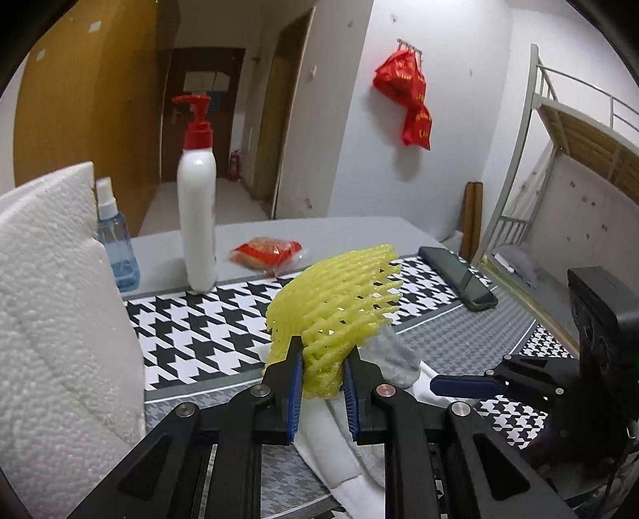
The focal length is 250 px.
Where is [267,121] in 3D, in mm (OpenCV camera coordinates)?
(-544, -1474, 2297)

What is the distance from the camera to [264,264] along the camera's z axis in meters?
0.288

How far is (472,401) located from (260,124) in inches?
111.22

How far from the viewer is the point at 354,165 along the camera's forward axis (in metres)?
1.302

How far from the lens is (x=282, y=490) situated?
0.334 feet

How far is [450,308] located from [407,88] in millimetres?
1241

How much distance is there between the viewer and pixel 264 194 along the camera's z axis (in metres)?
2.740

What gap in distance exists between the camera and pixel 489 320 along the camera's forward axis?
29.1cm

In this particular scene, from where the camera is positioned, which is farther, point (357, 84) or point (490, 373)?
point (357, 84)

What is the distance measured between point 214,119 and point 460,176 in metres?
3.165

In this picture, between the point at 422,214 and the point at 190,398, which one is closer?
the point at 190,398

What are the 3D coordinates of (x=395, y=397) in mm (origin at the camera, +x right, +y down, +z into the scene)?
(25, 45, 71)

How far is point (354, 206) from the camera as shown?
1449 mm

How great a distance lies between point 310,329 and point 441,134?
1.831m

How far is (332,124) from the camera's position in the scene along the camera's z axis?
4.085 feet

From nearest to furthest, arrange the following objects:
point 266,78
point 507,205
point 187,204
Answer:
point 187,204 → point 507,205 → point 266,78

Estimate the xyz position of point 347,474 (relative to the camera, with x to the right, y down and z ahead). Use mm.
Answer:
(18, 136, 113)

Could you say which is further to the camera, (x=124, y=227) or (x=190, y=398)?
(x=124, y=227)

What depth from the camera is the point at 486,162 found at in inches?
71.94

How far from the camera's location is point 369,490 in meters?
0.106

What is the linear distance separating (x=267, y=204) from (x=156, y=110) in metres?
1.926

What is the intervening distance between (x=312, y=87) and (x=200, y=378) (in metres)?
1.758

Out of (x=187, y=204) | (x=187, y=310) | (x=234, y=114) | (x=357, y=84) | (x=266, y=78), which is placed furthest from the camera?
(x=234, y=114)
